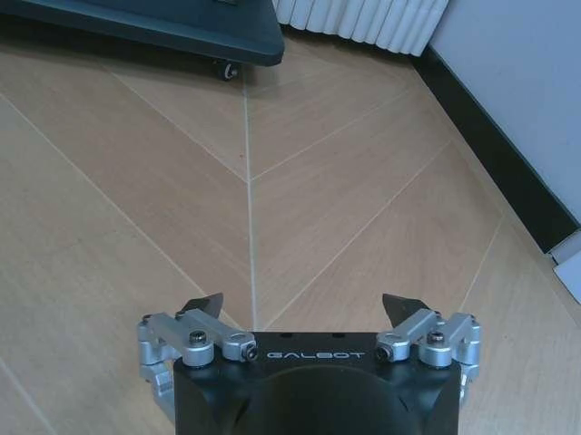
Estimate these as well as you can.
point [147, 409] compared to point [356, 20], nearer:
Point [147, 409]
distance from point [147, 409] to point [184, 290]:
98 mm
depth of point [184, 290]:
316 mm
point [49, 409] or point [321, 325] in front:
Point [49, 409]
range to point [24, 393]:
229 mm
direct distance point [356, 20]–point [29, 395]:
876 mm
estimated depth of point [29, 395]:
229 mm
